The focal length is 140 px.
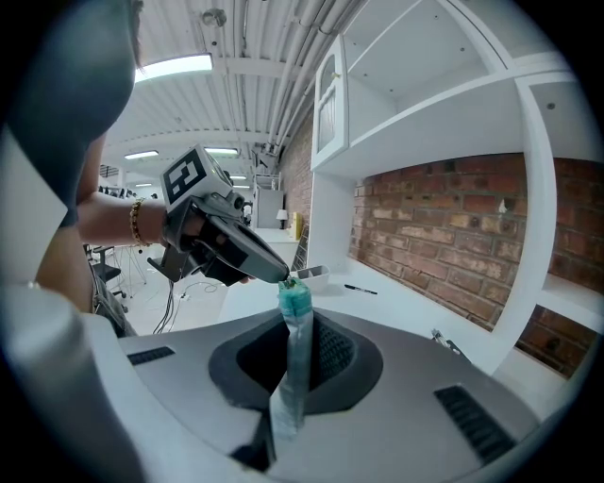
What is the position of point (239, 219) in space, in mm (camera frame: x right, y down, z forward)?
(-92, -29, 198)

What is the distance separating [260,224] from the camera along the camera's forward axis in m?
2.836

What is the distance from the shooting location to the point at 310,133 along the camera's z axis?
5.071ft

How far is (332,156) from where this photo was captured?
45.7 centimetres

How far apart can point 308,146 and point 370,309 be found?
189.4 cm

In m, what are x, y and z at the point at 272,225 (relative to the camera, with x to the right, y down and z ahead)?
(-0.614, -0.272, 2.902)

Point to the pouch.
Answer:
[292, 368]

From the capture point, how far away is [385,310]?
0.420 m

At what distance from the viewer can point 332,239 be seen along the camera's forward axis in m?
0.740

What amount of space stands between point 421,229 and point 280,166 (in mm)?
3930

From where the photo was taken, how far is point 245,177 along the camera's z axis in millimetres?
3889

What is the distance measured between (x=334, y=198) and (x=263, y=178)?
305.9 centimetres

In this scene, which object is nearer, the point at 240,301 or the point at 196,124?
the point at 240,301

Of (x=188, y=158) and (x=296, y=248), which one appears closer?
(x=188, y=158)

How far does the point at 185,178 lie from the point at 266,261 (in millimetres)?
122

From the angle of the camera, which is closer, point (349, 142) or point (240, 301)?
point (349, 142)

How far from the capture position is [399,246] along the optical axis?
21.11 inches

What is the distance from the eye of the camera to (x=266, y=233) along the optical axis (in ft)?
6.984
